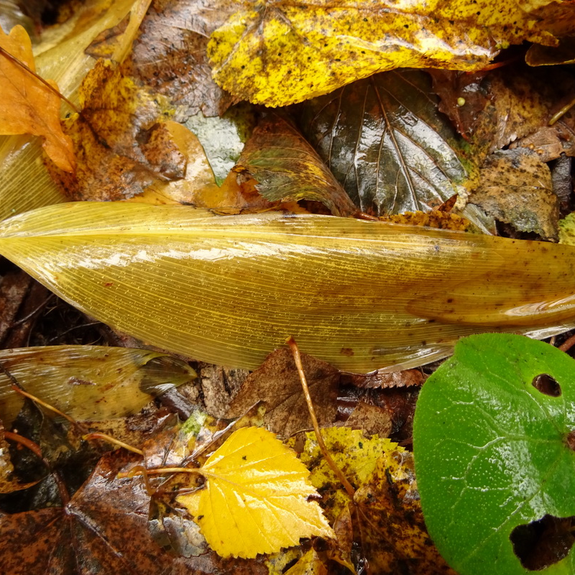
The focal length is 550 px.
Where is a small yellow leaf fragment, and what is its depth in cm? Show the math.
Position in the image: (255, 497)
Edge pixels: (201, 467), (333, 536)
Span in pixels = √((333 - 201)² + (536 - 467)²) = 149 px
Real span ≈ 3.3 cm
Distance from the camera = focal length · real span / span in pixels = 550 · 3.3 / 149 = 12.2 cm
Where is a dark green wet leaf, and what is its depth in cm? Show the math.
Position in the image: (387, 144)
Edge pixels: (321, 95), (456, 192)
Span in pixels = √((456 - 321)² + (192 - 95)²) = 166 px
Real span ≈ 4.5 cm
Distance from the camera = focal length · real span / span in pixels = 550 · 4.5 / 166 = 14.9 cm
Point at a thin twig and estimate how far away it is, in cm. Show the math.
Position in the image: (315, 420)
Edge pixels: (288, 339), (351, 498)
Span in pixels = √((351 - 288)² + (498 - 339)²) = 171 px
Real span ≈ 3.9 cm
Distance from the camera = focal length · real span / span in pixels = 550 · 3.9 / 171 = 12.5 cm
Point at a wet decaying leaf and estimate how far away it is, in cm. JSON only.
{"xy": [80, 378], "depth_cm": 13.4}
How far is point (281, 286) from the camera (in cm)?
12.3
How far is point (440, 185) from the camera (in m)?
0.148
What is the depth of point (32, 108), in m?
0.132
